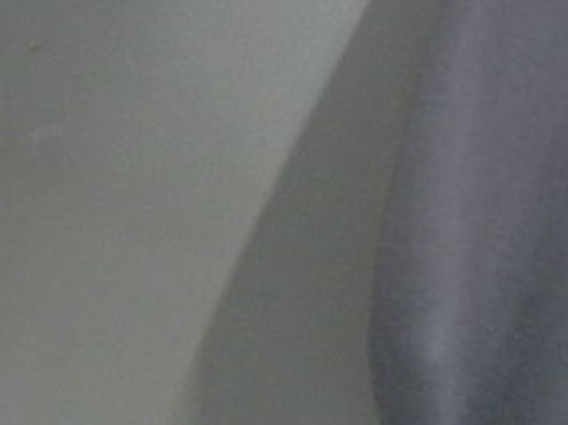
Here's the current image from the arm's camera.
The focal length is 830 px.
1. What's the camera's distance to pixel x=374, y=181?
7.7in.
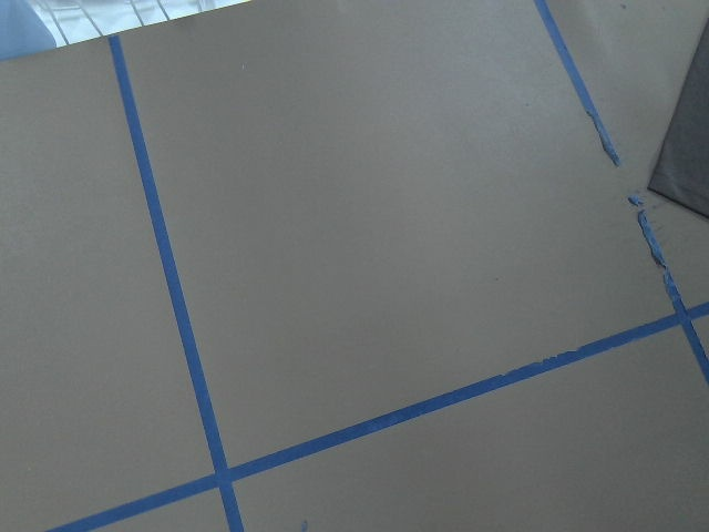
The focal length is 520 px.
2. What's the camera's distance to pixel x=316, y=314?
16.9in.
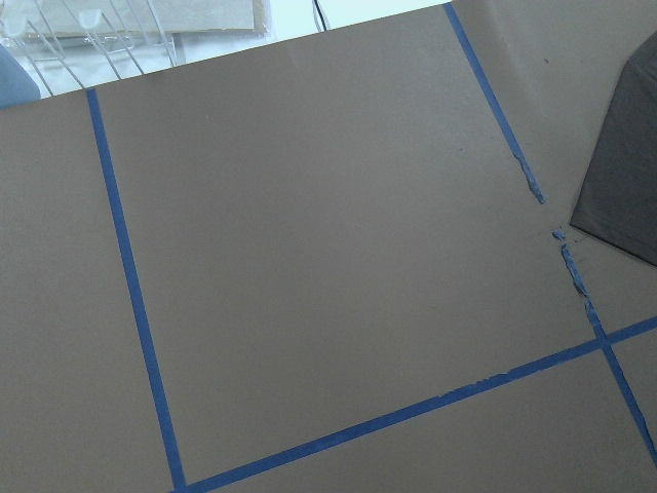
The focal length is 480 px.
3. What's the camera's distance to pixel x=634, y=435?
17.0in.
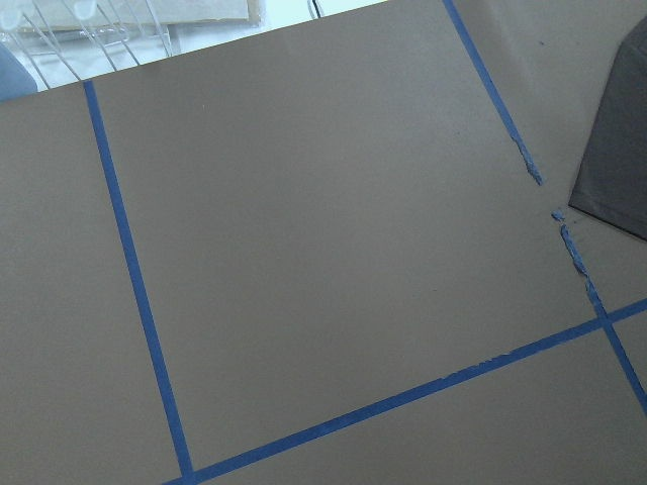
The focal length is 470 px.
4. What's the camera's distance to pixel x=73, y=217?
17.7in.
